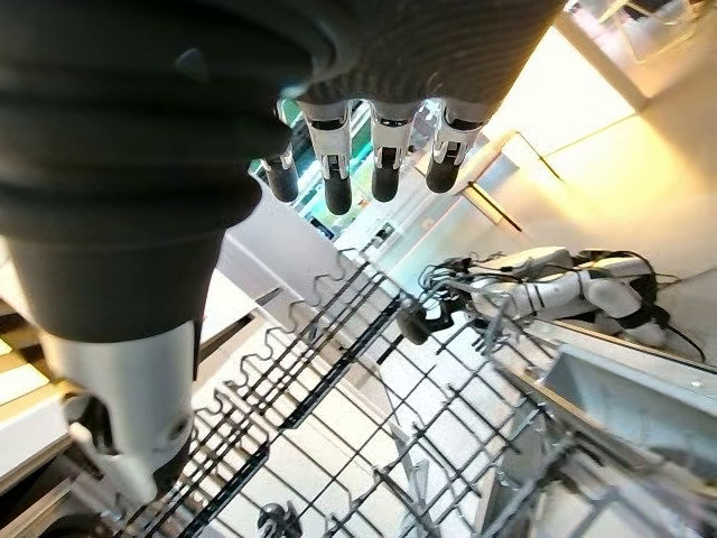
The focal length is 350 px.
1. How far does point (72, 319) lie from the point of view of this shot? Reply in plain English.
I'd estimate 7.7 cm.
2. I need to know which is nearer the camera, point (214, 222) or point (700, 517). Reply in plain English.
Point (214, 222), I think.
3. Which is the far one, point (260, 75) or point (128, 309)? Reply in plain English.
It would be point (128, 309).
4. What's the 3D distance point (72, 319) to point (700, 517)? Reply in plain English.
Close to 25.3 cm.
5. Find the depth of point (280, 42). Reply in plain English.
I'd estimate 4.6 cm.
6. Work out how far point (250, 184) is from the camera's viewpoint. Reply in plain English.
It's about 6.4 cm away.
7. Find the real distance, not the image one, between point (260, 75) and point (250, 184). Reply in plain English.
Best guess: 2.0 cm.
